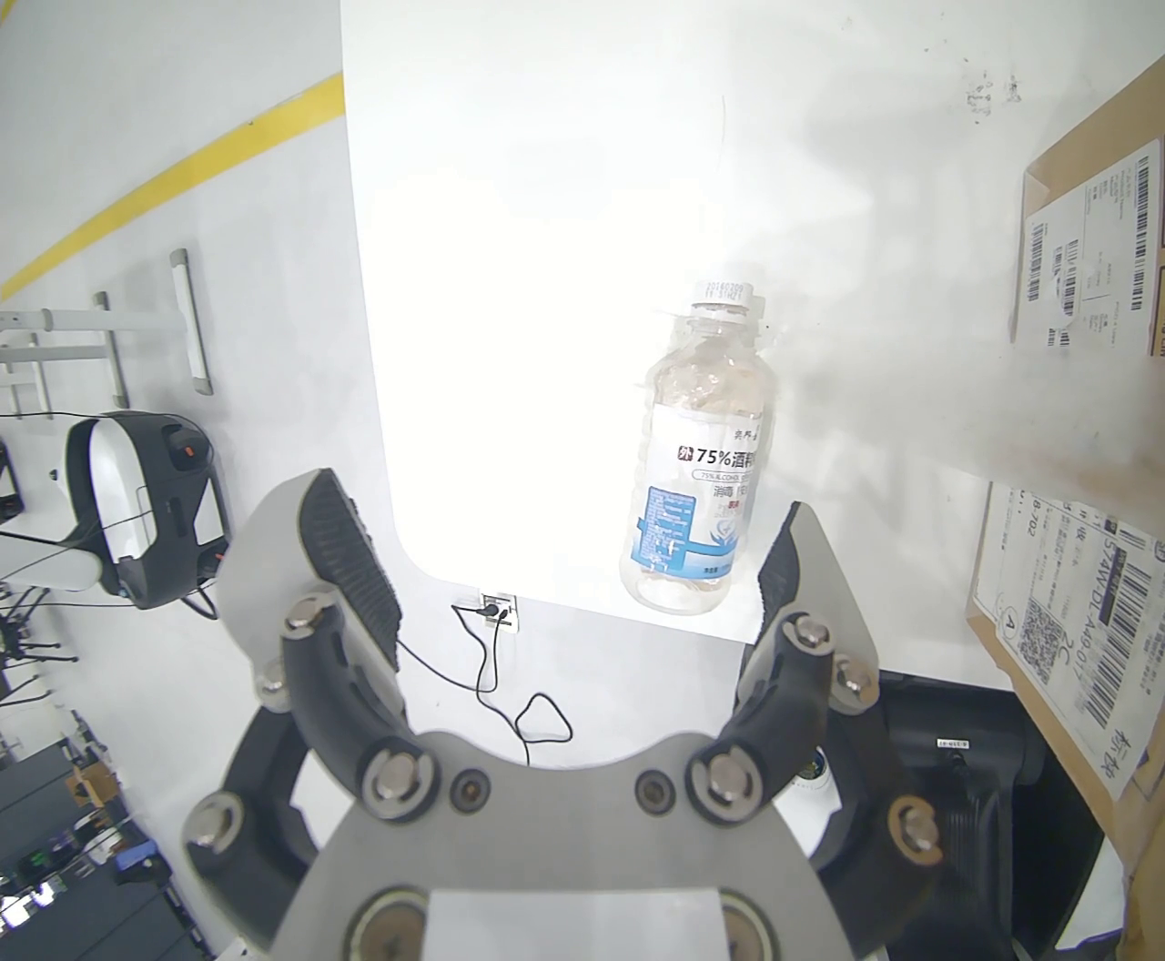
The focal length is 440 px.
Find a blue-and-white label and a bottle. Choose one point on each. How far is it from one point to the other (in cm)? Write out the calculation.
Blue-and-white label: pixel (702, 459), depth ≈ 21.9 cm
Bottle: pixel (710, 391), depth ≈ 21.2 cm
Difference in the image plane ≈ 3.3 cm
Depth difference = 21.9 − 21.2 = 0.7 cm
Total distance = √(difference in the image plane² + depth difference²) = √(3.3² + 0.7²) = 3.4 cm
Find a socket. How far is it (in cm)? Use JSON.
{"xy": [507, 622], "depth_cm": 114.3}
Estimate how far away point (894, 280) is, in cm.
21.5
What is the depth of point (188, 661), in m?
2.050
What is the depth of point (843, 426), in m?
0.241
